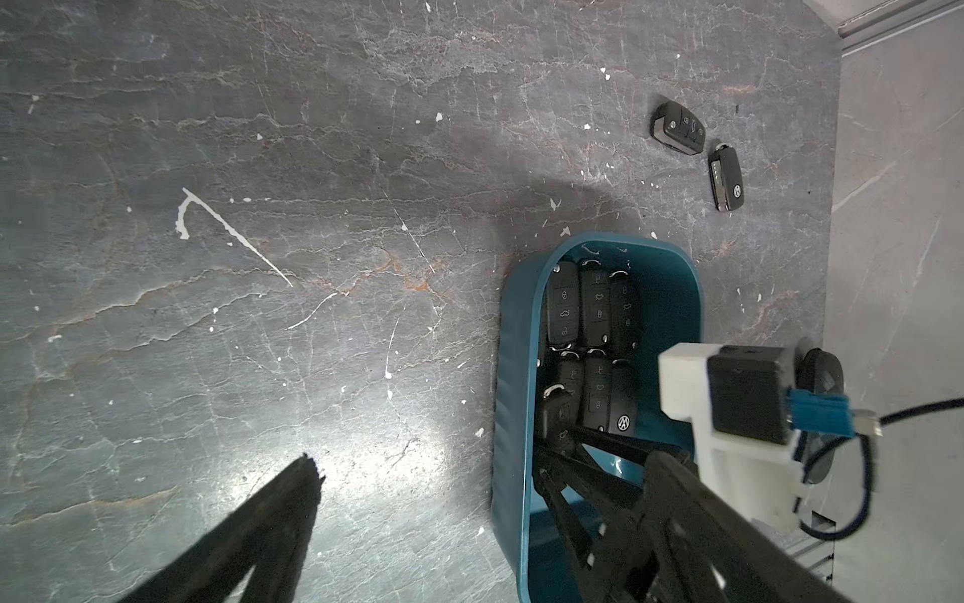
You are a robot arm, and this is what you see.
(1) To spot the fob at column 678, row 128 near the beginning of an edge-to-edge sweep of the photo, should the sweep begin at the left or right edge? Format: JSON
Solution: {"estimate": "right"}
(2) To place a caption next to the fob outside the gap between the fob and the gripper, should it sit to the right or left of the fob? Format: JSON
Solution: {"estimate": "right"}
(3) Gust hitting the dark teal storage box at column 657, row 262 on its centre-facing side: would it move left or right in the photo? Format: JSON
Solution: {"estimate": "right"}
